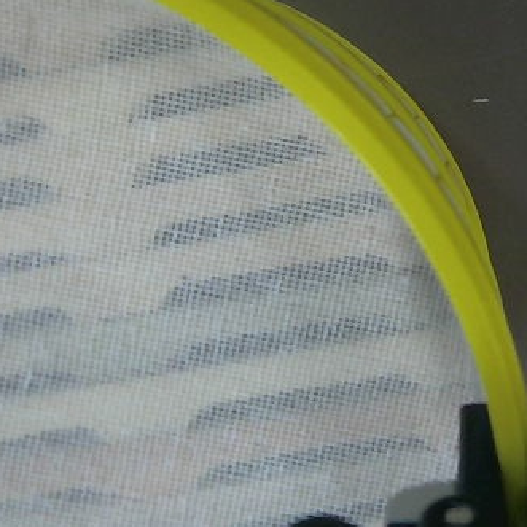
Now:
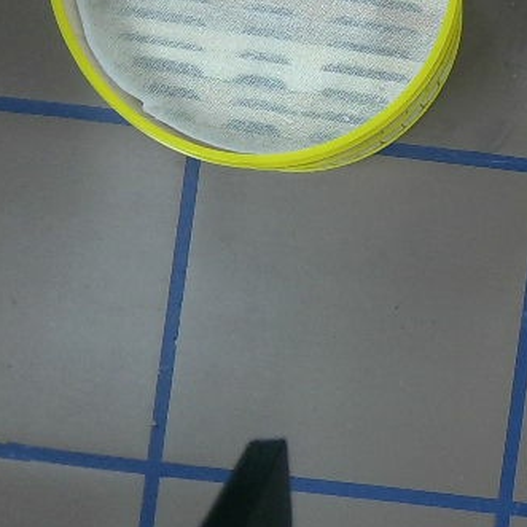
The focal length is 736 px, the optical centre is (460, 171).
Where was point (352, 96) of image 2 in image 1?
out of view
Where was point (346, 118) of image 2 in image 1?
out of view
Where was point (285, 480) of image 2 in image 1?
on the gripper
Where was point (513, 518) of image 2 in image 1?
out of view
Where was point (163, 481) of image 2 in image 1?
out of view
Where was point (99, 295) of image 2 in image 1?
out of view
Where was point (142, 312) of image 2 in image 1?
out of view
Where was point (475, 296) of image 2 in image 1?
out of view
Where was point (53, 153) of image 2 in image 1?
out of view
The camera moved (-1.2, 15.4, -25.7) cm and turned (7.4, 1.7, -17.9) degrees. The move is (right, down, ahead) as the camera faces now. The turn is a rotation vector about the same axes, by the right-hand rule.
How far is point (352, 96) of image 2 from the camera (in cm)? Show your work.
In image 1: out of view, so can't triangulate
Depth by eye ≈ 41.9 cm
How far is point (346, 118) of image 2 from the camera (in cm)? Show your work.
In image 1: out of view, so can't triangulate
Depth by eye ≈ 41.9 cm
